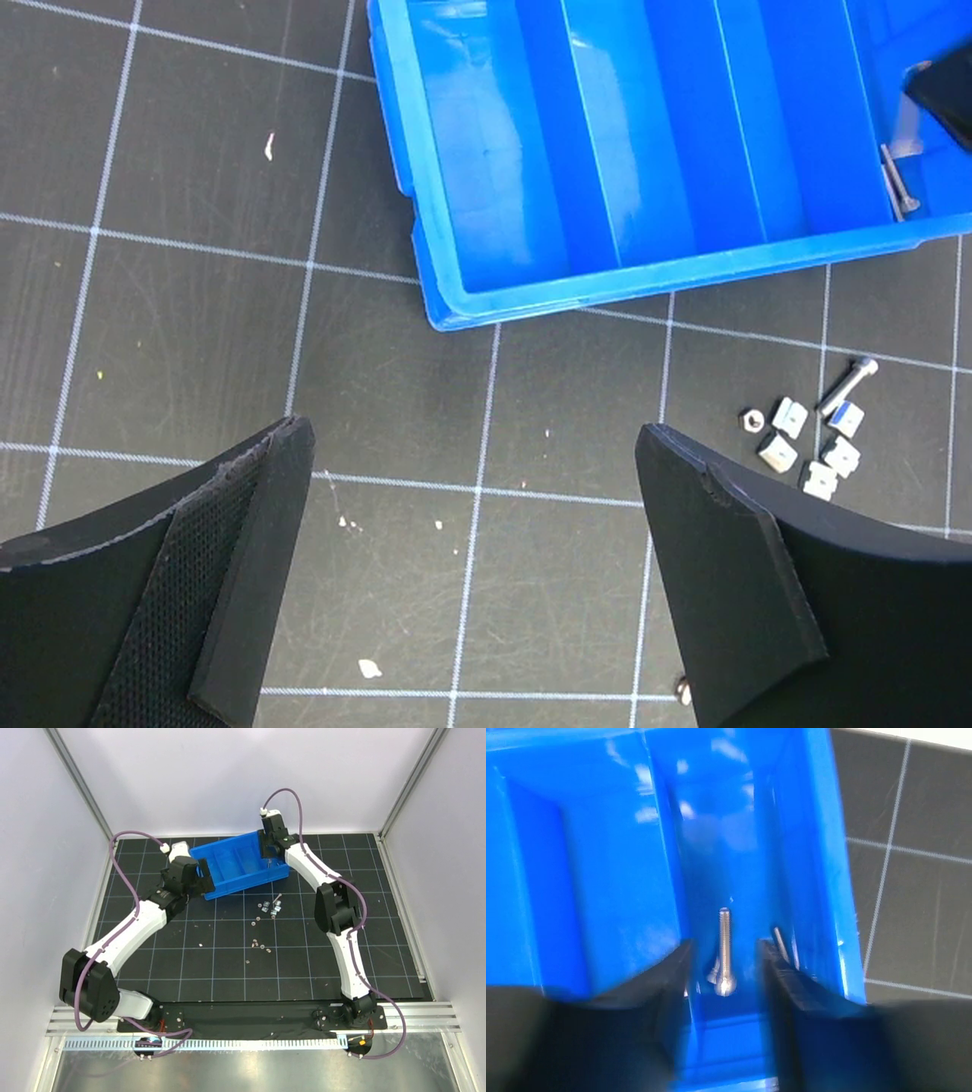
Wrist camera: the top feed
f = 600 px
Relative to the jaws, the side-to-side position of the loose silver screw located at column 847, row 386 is 23.2 centimeters right.
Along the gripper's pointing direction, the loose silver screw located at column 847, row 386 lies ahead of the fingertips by 14.6 centimeters.
